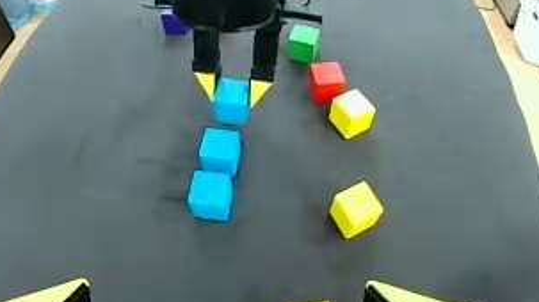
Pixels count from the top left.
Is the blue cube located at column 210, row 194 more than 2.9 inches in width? No
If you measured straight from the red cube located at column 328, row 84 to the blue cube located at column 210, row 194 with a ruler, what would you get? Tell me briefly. Around 6.3 inches.
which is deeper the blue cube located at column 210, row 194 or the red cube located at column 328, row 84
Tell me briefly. The red cube is further.
